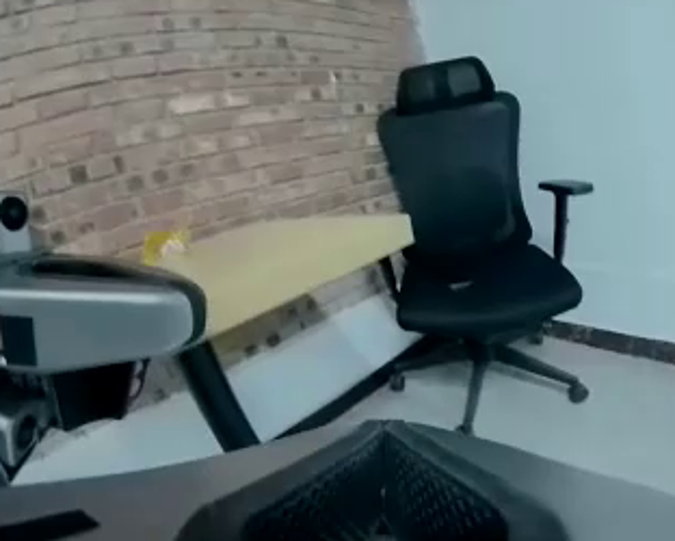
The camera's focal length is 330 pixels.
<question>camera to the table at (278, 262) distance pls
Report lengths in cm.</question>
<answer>34.3</answer>
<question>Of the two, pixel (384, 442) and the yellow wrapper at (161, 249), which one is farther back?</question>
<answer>yellow wrapper at (161, 249)</answer>
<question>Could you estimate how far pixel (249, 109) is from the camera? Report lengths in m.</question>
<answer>0.897</answer>
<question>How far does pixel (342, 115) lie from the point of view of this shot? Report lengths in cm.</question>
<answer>107.5</answer>
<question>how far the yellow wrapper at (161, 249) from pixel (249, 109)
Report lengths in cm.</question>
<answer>54.8</answer>
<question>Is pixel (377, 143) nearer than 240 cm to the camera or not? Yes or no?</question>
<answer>Yes.</answer>
